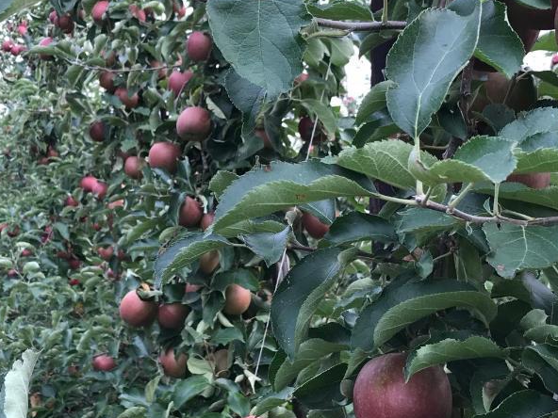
Tell me which of the point at x=435, y=378 and the green leaf at x=281, y=190 sits nearer to the lens. The green leaf at x=281, y=190.
How far away from the viewer does the dark green leaves at x=427, y=65 sit? About 0.597 meters.
From the camera, how far is the point at x=527, y=245? About 0.589 meters.
